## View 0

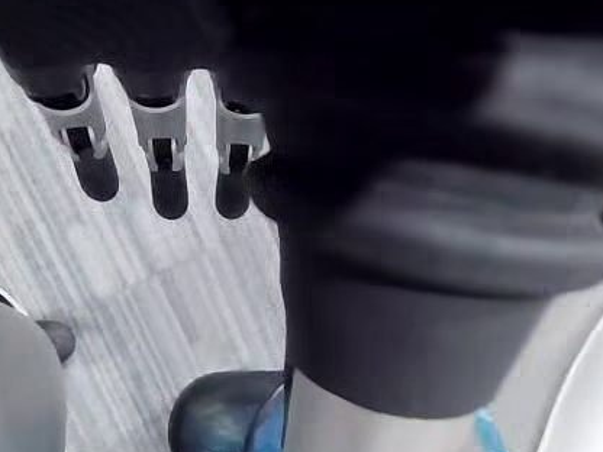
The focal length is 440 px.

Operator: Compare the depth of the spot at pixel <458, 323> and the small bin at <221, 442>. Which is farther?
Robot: The small bin at <221, 442>.
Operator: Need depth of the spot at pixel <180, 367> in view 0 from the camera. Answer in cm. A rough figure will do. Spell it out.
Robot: Sixty-two centimetres.
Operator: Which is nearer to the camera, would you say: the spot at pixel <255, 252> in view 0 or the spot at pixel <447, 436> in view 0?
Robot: The spot at pixel <447, 436> in view 0.
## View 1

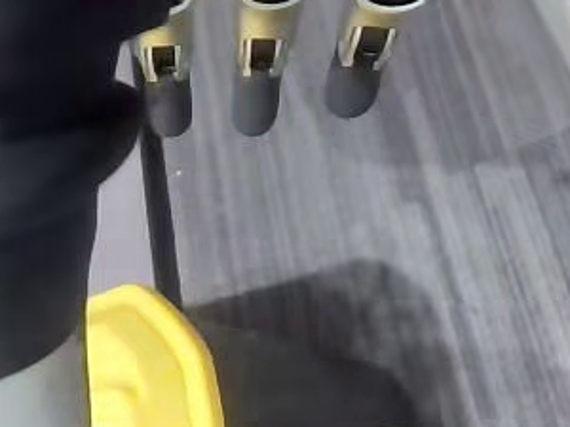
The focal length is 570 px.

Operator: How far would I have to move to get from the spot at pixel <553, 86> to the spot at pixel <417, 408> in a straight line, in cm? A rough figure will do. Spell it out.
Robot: Thirty-seven centimetres.
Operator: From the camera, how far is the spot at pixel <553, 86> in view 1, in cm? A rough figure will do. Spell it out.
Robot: Sixty-seven centimetres.
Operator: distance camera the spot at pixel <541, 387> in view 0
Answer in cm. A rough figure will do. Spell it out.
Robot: Sixty-seven centimetres.
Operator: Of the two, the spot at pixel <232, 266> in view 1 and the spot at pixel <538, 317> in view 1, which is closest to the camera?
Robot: The spot at pixel <538, 317> in view 1.
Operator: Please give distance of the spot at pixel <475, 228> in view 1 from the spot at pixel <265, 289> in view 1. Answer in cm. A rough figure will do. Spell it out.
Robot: Twenty-seven centimetres.
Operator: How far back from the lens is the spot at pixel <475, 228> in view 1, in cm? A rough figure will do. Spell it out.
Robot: Sixty-seven centimetres.
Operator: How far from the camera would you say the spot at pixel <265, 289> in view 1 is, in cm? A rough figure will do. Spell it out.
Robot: Seventy-nine centimetres.
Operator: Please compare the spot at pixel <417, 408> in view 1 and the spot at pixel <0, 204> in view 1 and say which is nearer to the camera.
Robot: The spot at pixel <0, 204> in view 1.
